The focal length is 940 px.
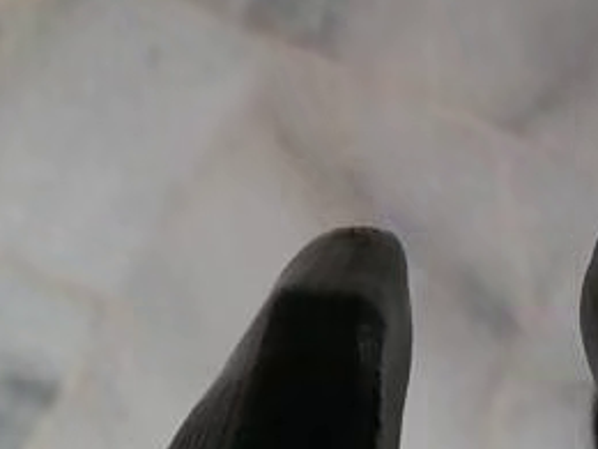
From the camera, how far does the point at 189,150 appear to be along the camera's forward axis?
0.706m

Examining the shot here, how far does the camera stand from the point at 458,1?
655 millimetres

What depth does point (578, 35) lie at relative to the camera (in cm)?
63.0

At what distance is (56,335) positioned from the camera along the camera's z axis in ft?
2.382

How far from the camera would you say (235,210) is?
0.694 meters

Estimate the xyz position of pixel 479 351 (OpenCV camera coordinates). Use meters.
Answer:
(0.123, 0.086, 0.633)

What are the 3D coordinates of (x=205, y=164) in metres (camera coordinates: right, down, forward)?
(-0.066, -0.044, 0.702)

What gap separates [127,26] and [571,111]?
1.113ft

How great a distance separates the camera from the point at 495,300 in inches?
24.91

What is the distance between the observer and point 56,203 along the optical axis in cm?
73.4

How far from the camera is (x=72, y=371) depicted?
72.1cm

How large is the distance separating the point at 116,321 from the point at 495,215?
288mm

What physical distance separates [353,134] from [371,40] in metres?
0.069

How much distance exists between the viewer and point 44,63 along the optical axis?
754 mm

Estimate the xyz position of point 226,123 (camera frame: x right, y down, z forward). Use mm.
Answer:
(-51, -75, 699)
